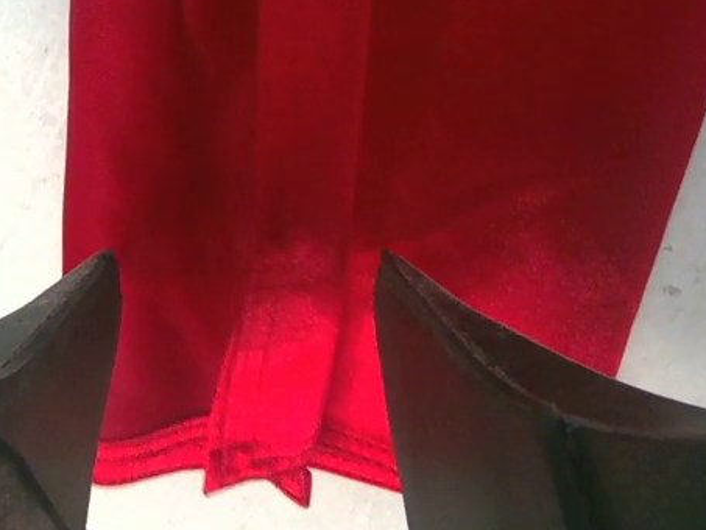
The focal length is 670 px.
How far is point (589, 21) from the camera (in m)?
0.143
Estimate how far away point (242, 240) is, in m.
0.164
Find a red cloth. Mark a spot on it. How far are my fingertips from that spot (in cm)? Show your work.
Where the fingertips would meet: at (246, 270), depth ~ 14.9 cm
Red cloth: at (405, 10), depth ~ 14.6 cm
Forward = object depth - fingertip depth = 14.6 - 14.9 = -0.3 cm
Right of the fingertips ~ 3.5 cm
Down from the fingertips ~ -5.7 cm
Straight-line distance = sqrt(forward**2 + right**2 + down**2) = sqrt((-0.3)**2 + 3.5**2 + (-5.7)**2) = 6.7 cm
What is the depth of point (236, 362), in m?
0.169
